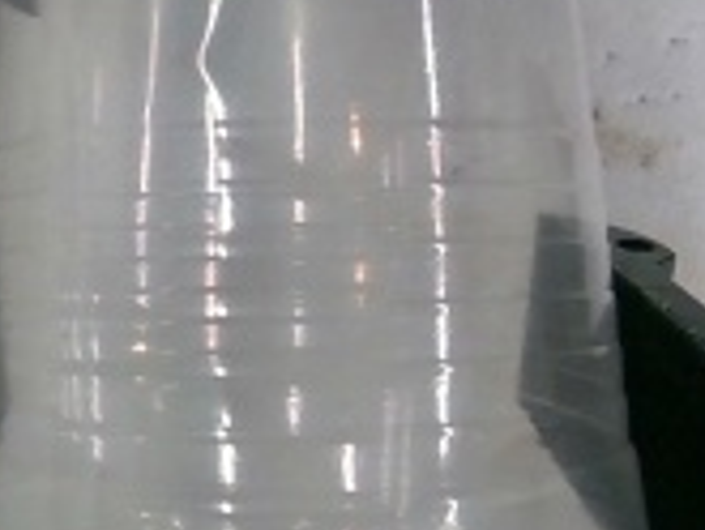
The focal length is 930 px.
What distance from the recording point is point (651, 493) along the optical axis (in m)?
0.090

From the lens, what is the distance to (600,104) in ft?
0.691

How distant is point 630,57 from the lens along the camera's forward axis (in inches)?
8.45

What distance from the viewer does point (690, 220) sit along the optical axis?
8.22 inches

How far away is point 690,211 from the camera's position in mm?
209
